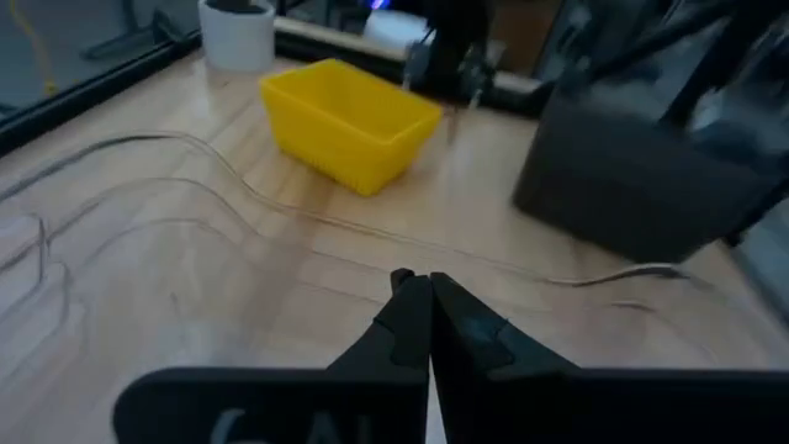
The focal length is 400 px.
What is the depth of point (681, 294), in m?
0.371
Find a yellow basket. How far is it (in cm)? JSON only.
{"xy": [338, 99], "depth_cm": 46.1}
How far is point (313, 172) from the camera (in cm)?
39.7
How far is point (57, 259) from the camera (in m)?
0.264
